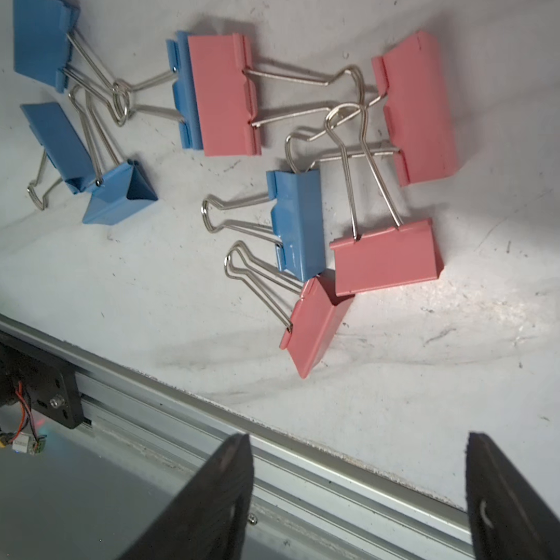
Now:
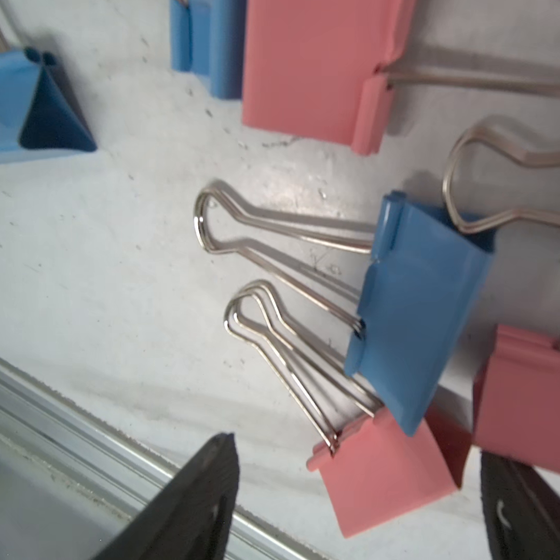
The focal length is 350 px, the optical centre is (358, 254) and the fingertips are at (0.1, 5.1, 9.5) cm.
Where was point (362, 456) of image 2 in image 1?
[301, 325]
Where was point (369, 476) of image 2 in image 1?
[307, 336]
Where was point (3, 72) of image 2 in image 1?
[117, 174]
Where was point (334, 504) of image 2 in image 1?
[296, 364]
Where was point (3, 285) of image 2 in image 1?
[116, 303]
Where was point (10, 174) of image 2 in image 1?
[119, 229]
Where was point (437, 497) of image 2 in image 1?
[336, 330]
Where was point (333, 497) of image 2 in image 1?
[295, 360]
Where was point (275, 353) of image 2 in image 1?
[252, 283]
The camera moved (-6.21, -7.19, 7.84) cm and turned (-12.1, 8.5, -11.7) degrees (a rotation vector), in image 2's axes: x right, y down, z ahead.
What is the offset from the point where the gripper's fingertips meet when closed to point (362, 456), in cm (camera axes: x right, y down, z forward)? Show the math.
Same point in image 1: (301, 325)
Lens distortion: small
Corrected for the turn = (301, 325) rotated by (12.1, -8.5, 11.7) degrees = (241, 233)
Shift in y = 233 − 456 = -223 px
Pixels from centre = 233 − 254 = -21 px
Depth = (focal length × move down − pixels from centre × move ahead) / shift = (350 × (-7.19) − (-21) × 7.84) / (-223) = (-2516.5 − (-164.64)) / (-223) = -2351.86 / (-223) = 10.5 cm
Right of the camera ≈ 0.1 cm
Down from the camera ≈ 5.6 cm
From the fingertips = (right, down, depth) − fingertips = (0.1, 5.6, 10.5) − (0.1, 5.1, 9.5) = (0.0, 0.5, 1.0) cm
Would closing now pinch that exact spot? maybe
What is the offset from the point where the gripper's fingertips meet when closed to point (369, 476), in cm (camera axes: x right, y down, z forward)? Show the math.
Same point in image 1: (307, 336)
Lens distortion: small
Corrected for the turn = (307, 336) rotated by (12.1, -8.5, 11.7) degrees = (246, 245)
Shift in y = 245 − 476 = -231 px
Pixels from centre = 245 − 254 = -9 px
Depth = (focal length × move down − pixels from centre × move ahead) / shift = (350 × (-7.19) − (-9) × 7.84) / (-231) = (-2516.5 − (-70.56)) / (-231) = -2445.94 / (-231) = 10.6 cm
Right of the camera ≈ 0.3 cm
Down from the camera ≈ 6.3 cm
From the fingertips = (right, down, depth) − fingertips = (0.3, 6.3, 10.6) − (0.1, 5.1, 9.5) = (0.2, 1.2, 1.1) cm
Would closing now pinch that exact spot? maybe
